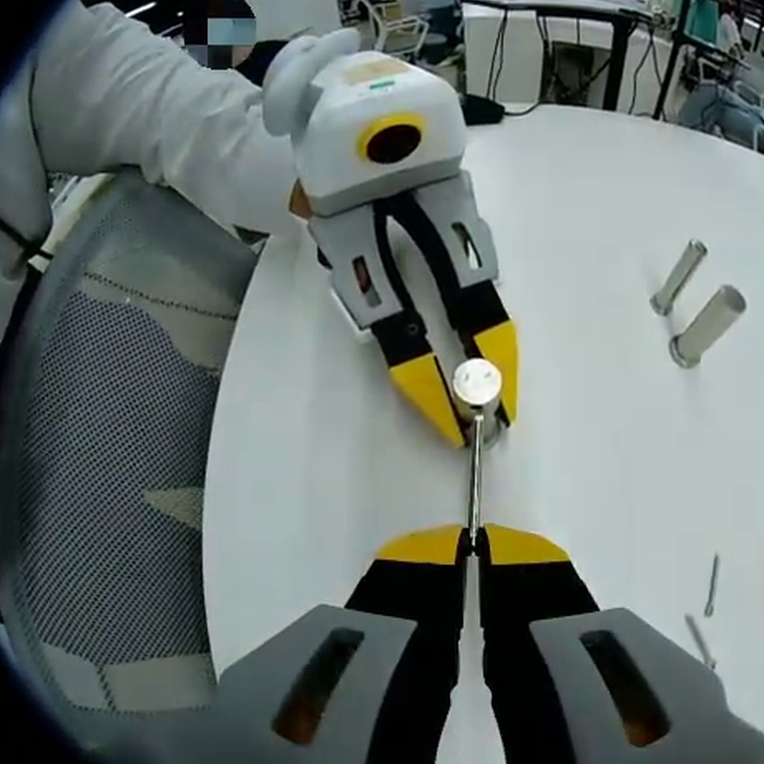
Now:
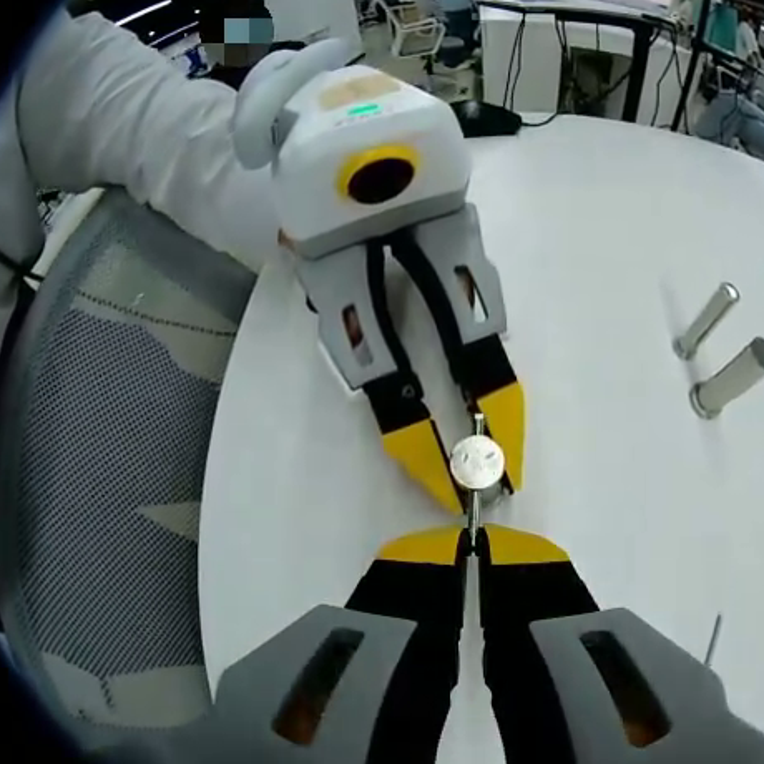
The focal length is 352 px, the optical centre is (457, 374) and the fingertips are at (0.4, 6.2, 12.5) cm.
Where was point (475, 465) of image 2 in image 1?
[475, 384]
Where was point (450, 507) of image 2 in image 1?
[451, 437]
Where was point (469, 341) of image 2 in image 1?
[466, 285]
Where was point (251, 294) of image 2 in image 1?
[253, 273]
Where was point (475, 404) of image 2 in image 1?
[472, 342]
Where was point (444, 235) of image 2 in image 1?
[441, 197]
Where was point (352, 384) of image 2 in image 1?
[361, 324]
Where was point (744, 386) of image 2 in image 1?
[718, 331]
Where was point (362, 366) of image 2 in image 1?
[371, 307]
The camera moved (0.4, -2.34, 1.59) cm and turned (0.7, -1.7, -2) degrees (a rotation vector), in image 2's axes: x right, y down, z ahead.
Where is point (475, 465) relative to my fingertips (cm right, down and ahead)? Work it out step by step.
Same point in image 1: (475, 384)
Lens distortion: small
Corrected for the turn = (475, 384) rotated by (-0.7, 1.7, 2) degrees = (485, 389)
Parallax in y = 389 - 465 = -76 px
Pixels from centre = 389 - 374 = 15 px
Depth = (focal length * move down - pixels from centre * move ahead) / parallax = (352 * (-2.34) - 15 * 1.59) / (-76) = (-823.68 - 23.85) / (-76) = -847.53 / (-76) = 11.2 cm
Right of the camera = (x - centre x) * depth / focal length = (475 - 457) * 11.2 / 352 = 0.6 cm
Down from the camera = (y - centre y) * depth / focal length = (465 - 374) * 11.2 / 352 = 2.9 cm
Offset = (right, down, depth) - fingertips = (0.6, 2.9, 11.2) - (0.4, 6.2, 12.5) = (0.2, -3.3, -1.3) cm
If I closed now, would that point be between the fingertips? no
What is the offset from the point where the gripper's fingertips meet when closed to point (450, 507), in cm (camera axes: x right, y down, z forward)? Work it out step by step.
Same point in image 1: (451, 437)
Lens distortion: too large to triangulate
Estimated depth: about 14.4 cm
Right of the camera: about -0.3 cm
Down from the camera: about 5.7 cm
Offset = (right, down, depth) - fingertips = (-0.3, 5.7, 14.4) - (0.4, 6.2, 12.5) = (-0.7, -0.5, 1.9) cm
If I closed now, would that point be between the fingertips? no
